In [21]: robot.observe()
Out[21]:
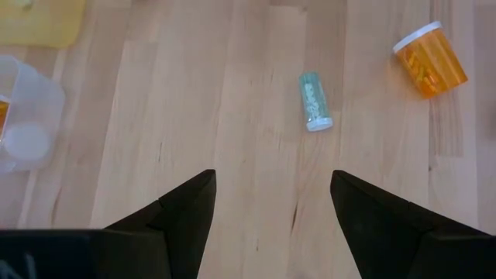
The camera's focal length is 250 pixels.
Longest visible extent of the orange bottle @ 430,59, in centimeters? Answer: 7.0
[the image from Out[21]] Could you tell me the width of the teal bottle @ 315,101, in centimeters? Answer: 2.5
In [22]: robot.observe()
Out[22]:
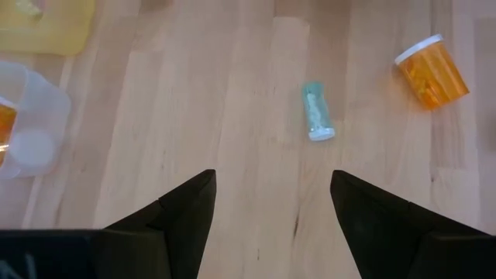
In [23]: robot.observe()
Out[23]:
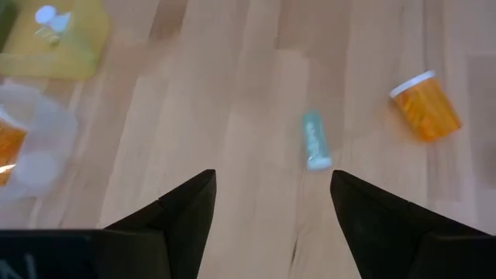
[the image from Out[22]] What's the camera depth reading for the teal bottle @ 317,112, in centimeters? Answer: 27.8
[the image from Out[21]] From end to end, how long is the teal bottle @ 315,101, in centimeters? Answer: 6.9
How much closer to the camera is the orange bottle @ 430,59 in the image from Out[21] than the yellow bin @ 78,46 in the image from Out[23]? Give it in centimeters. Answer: 7.8
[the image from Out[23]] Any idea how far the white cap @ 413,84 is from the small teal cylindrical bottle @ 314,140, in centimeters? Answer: 11.8
